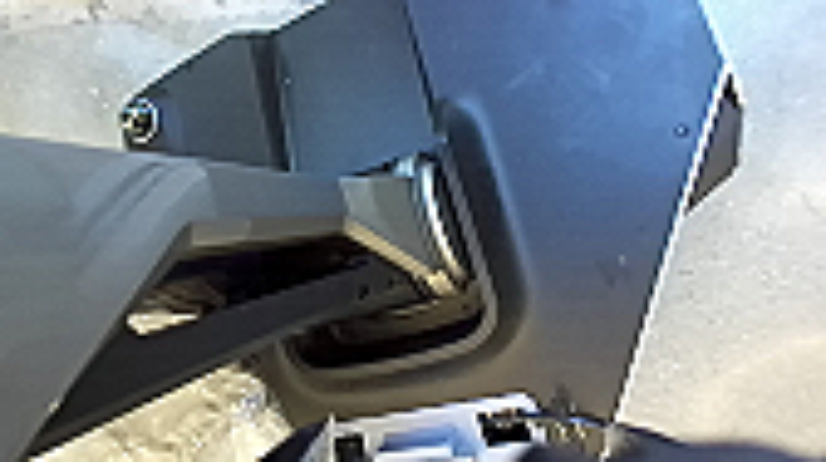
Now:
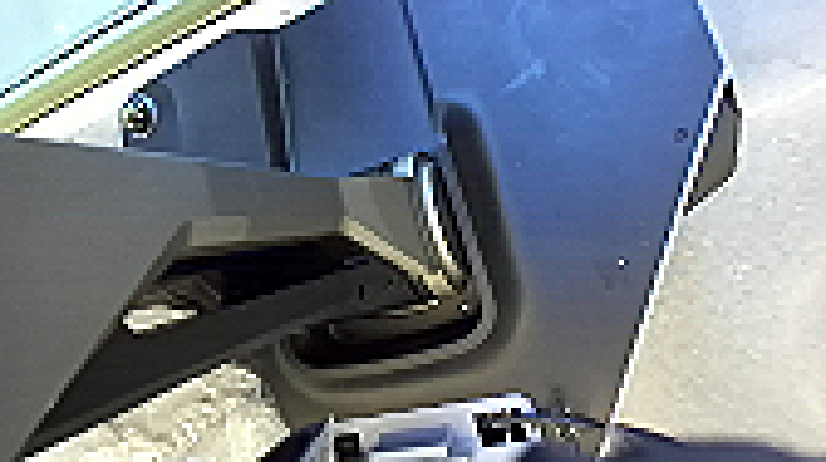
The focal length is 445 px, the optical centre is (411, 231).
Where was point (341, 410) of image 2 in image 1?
[344, 410]
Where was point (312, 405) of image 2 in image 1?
[315, 406]
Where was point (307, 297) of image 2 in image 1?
on the gripper
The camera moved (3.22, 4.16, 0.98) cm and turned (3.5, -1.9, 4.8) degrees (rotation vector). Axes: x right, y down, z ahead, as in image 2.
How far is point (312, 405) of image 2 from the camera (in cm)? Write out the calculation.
Match in image 1: (315, 406)
Lens distortion: small
Corrected for the turn = (315, 406) rotated by (-3.5, 1.9, -4.8) degrees = (344, 444)
Disparity in y = 444 - 405 = 39 px
Pixels from centre = 444 - 231 = 213 px
Depth = (focal length * move down - pixels from centre * move ahead) / disparity = (445 * 4.16 - 213 * 0.98) / 39 = (1851.2 - 208.74) / 39 = 1642.46 / 39 = 42.1 cm
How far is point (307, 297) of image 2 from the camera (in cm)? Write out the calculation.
Match in image 1: it moves with the camera, so can't triangulate
Depth by eye ≈ 22.8 cm
